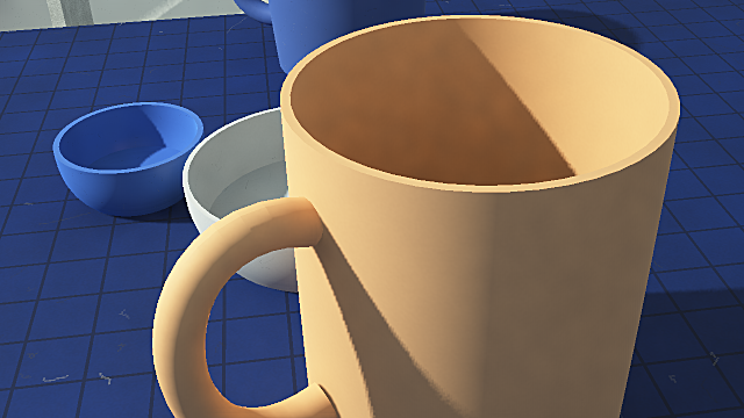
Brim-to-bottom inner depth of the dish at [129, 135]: 1.6 cm
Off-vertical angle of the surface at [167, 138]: 19°
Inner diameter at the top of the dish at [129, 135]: 4.8 cm
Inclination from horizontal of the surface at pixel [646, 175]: 90°
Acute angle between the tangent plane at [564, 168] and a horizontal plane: 90°
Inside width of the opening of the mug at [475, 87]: 7.6 cm
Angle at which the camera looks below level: 34°
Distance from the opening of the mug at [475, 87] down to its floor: 8.6 cm
